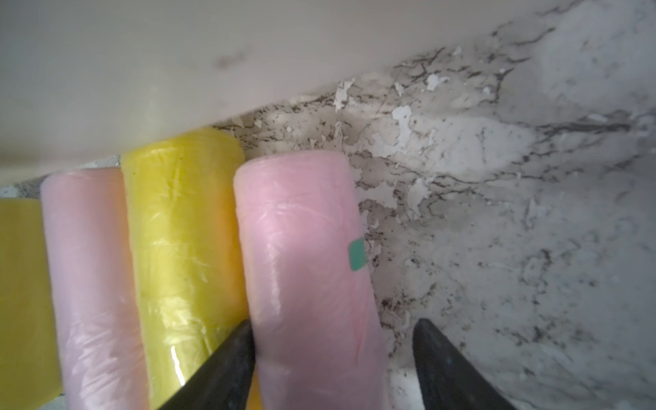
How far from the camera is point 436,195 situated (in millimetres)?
107

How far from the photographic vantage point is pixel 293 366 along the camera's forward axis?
7.5 centimetres

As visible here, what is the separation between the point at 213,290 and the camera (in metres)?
0.092

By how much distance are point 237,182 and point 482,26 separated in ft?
0.404

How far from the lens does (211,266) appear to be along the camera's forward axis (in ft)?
0.305

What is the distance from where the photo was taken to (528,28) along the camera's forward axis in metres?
0.098

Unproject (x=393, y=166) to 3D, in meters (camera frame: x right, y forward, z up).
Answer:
(0.031, 0.111, 0.017)

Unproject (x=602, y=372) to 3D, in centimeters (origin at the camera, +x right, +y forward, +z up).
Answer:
(10.9, 9.2, -6.3)

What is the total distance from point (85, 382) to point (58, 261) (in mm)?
51

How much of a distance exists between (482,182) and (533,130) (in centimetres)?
2.8

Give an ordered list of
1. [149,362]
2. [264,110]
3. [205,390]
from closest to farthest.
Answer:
[205,390]
[149,362]
[264,110]

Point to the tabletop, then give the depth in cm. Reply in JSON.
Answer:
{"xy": [497, 213], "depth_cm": 10.1}

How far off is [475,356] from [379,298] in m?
0.047

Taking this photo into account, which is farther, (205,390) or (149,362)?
(149,362)

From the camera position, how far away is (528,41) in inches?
3.85

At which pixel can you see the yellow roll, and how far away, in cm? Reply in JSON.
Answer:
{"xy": [181, 231], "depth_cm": 9.1}

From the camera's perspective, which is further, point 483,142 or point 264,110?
point 264,110

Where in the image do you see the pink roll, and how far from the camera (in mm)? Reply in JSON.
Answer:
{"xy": [305, 265], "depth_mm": 75}

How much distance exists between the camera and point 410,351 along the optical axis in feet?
0.359

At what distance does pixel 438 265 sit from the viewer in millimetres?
106
